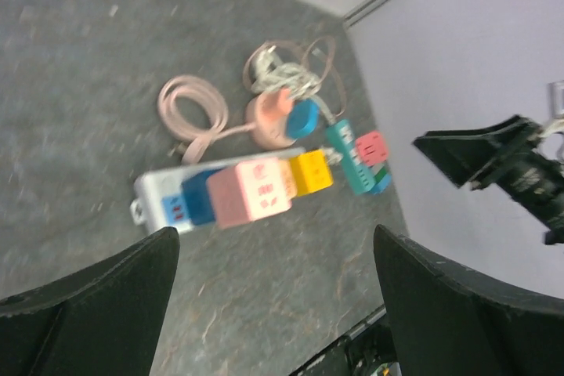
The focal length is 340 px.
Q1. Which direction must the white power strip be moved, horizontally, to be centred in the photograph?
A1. right

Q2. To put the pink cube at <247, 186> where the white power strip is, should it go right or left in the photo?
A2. left

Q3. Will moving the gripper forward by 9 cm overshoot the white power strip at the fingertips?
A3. no

